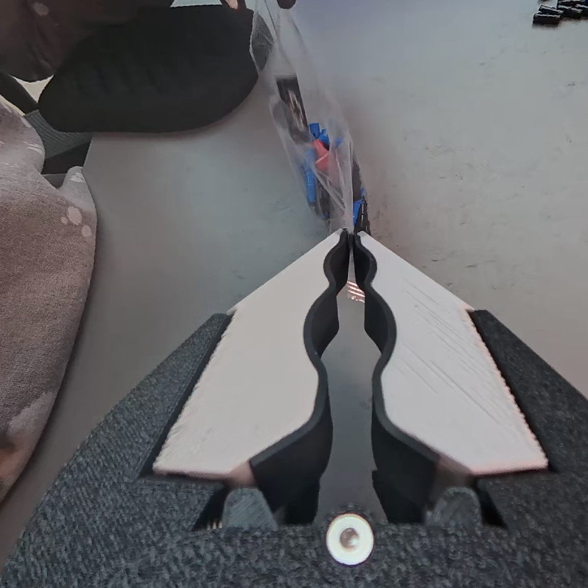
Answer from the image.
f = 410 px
Taking depth into account, the grey table located at x=553, y=209 and the point at x=504, y=450 are 163 mm apart.
Judging by eye, the grey table located at x=553, y=209 is 180 mm from the camera.
The depth of the point at x=188, y=66 is 302 mm.
Along the camera's viewing axis, the point at x=504, y=450 is 63 mm out.
